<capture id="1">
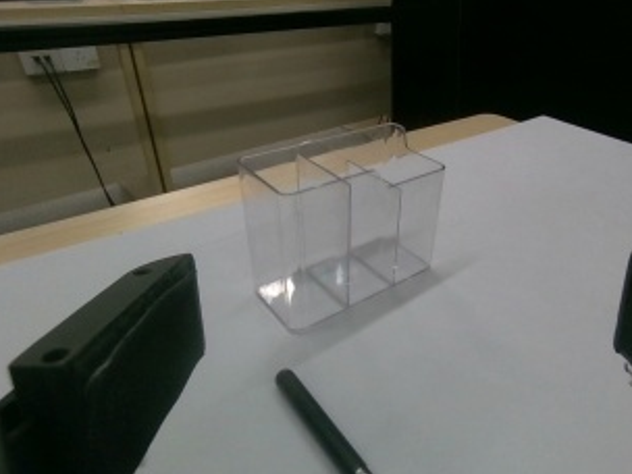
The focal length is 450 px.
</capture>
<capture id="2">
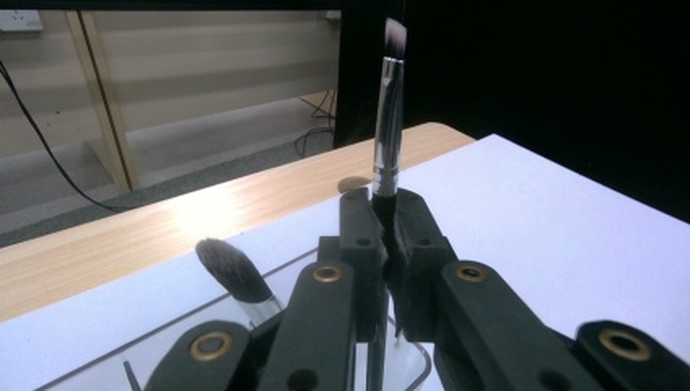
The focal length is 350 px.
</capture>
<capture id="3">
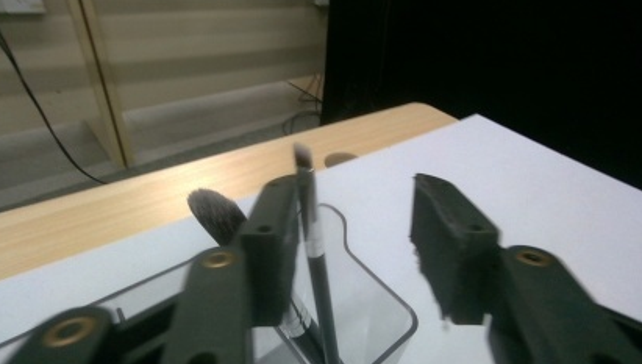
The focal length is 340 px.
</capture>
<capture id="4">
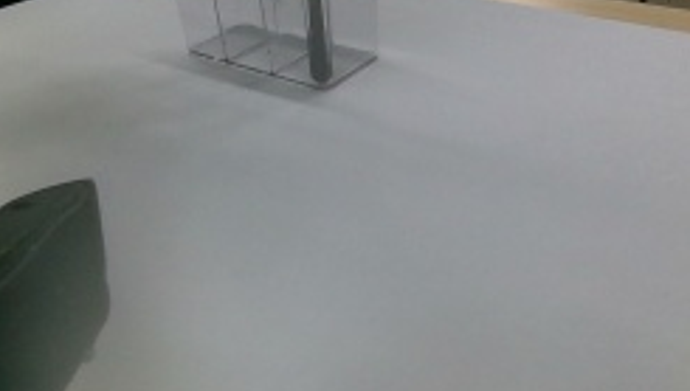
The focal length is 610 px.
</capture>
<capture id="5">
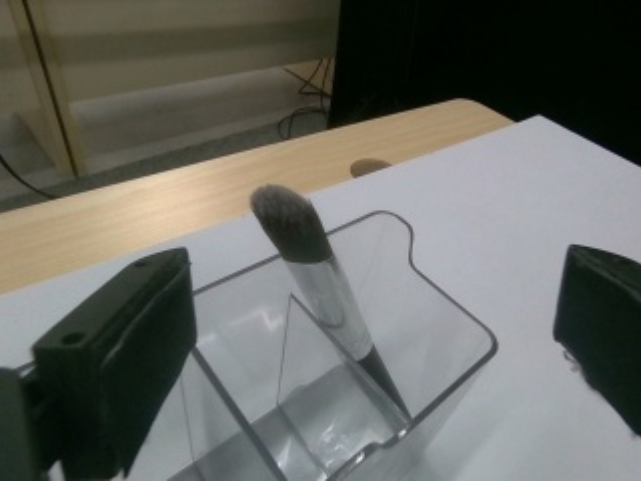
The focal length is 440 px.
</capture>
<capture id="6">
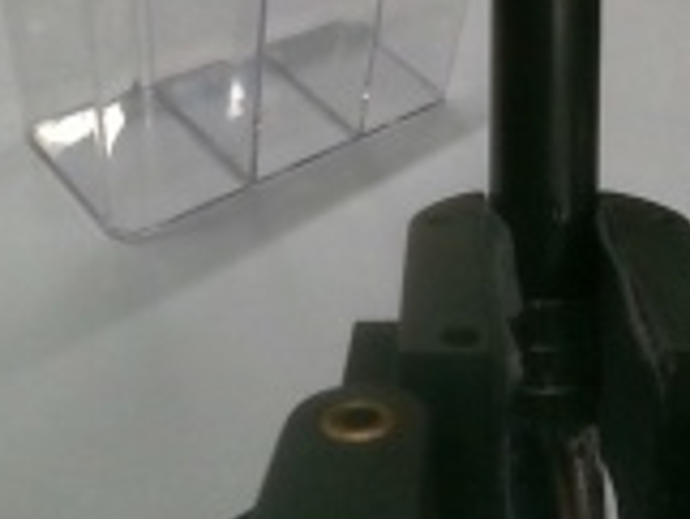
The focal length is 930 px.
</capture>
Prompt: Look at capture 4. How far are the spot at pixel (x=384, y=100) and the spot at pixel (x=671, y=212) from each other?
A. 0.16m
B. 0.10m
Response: A

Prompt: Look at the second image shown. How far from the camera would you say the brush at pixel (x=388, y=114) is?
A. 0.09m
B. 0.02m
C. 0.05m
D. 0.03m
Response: A

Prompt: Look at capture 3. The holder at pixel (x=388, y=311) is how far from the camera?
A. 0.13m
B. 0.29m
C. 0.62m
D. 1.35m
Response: A

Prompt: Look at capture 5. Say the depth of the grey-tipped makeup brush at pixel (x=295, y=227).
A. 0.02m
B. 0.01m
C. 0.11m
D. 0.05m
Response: C

